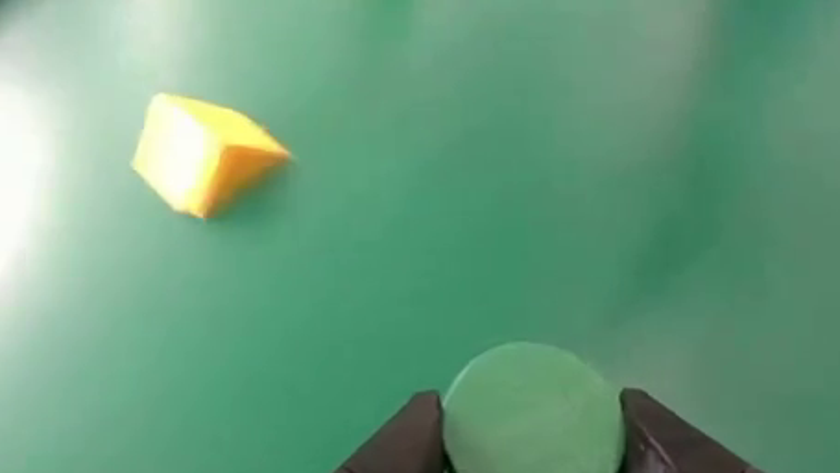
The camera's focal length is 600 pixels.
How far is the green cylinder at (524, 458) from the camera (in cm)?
9.5
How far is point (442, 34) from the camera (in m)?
0.24
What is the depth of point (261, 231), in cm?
19.8
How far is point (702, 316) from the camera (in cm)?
17.9
